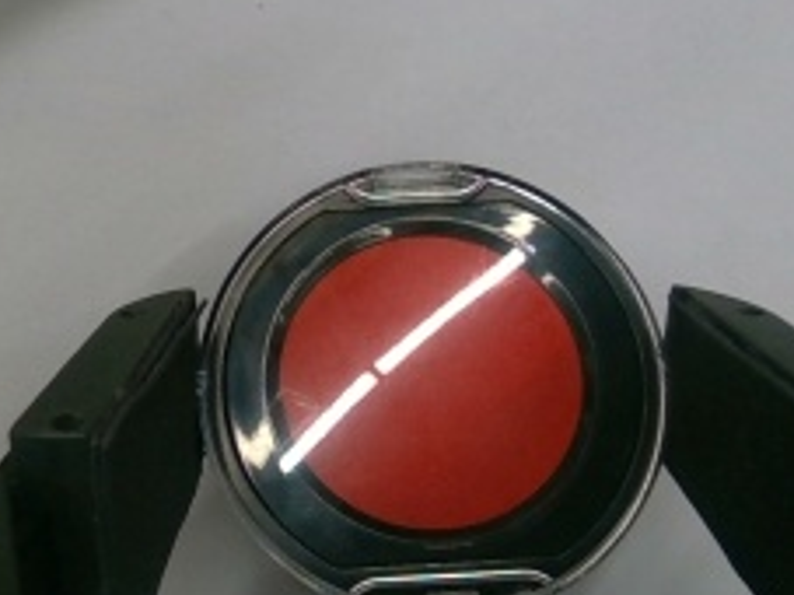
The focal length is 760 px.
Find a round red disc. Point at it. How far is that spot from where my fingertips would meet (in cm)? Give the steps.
Where the fingertips would meet: at (415, 348), depth ≈ 11.4 cm
Round red disc: at (428, 369), depth ≈ 8.6 cm
Forward = object depth - fingertip depth = 8.6 - 11.4 = -2.8 cm
Right of the fingertips ≈ -0.1 cm
Down from the fingertips ≈ 0.1 cm
Total distance = √(forward² + right² + down²) = √((-2.8)² + (-0.1)² + 0.1²) = 2.8 cm
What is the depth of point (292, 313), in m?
0.088
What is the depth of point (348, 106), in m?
0.154
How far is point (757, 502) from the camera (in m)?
0.077
